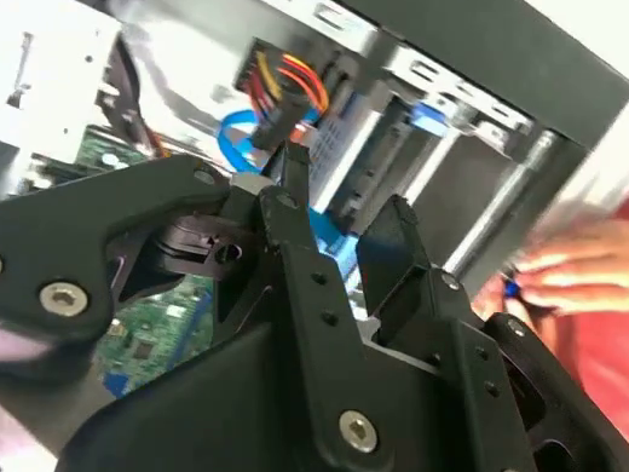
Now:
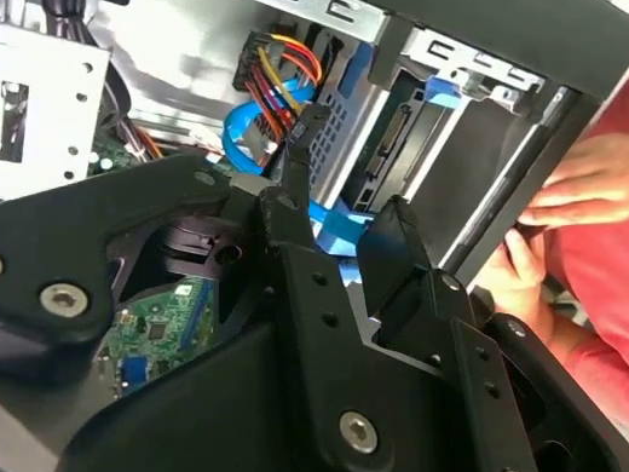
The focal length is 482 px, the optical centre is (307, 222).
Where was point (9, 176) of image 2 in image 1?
[13, 120]
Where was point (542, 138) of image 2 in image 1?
[530, 181]
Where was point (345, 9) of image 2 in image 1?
[334, 16]
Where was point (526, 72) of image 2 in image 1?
[510, 107]
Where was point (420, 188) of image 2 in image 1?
hidden
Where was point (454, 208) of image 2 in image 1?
[441, 248]
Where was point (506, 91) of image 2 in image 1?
[494, 129]
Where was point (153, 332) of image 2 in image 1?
[140, 350]
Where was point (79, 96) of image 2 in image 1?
[87, 58]
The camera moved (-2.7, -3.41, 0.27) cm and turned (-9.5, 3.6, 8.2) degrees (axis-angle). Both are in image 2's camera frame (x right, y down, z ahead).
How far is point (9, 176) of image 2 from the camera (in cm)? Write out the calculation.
In image 1: (13, 120)
Lens distortion: small
Corrected for the turn = (13, 120) rotated by (9.5, -3.6, -8.2) degrees = (-64, 77)
Shift in y = 77 - 176 = -99 px
Pixels from centre = 77 - 222 = -145 px
Depth = (focal length × move down - pixels from centre × move ahead) / shift = (482 × (-3.41) - (-145) × 0.27) / (-99) = (-1643.62 - (-39.15)) / (-99) = -1604.47 / (-99) = 16.2 cm
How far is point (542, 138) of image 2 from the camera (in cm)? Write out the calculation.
In image 1: (530, 181)
Lens distortion: small
Corrected for the turn = (530, 181) rotated by (9.5, -3.6, -8.2) degrees = (487, 71)
Shift in y = 71 - 138 = -67 px
Pixels from centre = 71 - 222 = -151 px
Depth = (focal length × move down - pixels from centre × move ahead) / shift = (482 × (-3.41) - (-151) × 0.27) / (-67) = (-1643.62 - (-40.77)) / (-67) = -1602.85 / (-67) = 23.9 cm
